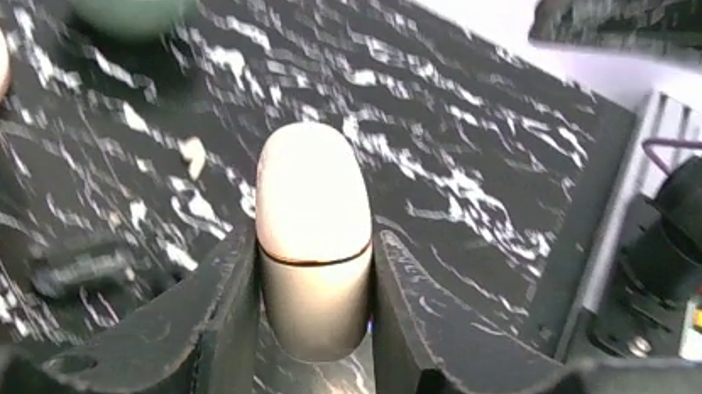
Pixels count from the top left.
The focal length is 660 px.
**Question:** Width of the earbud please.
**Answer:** About 2.1cm.

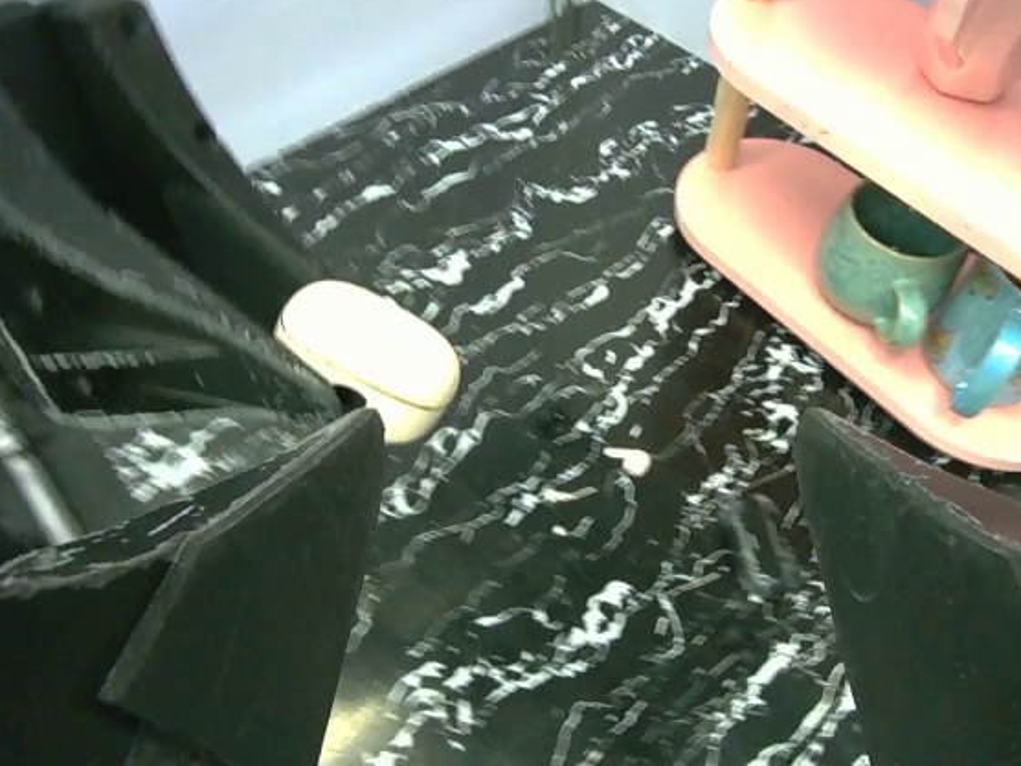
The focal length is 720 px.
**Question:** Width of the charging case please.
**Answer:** About 2.8cm.

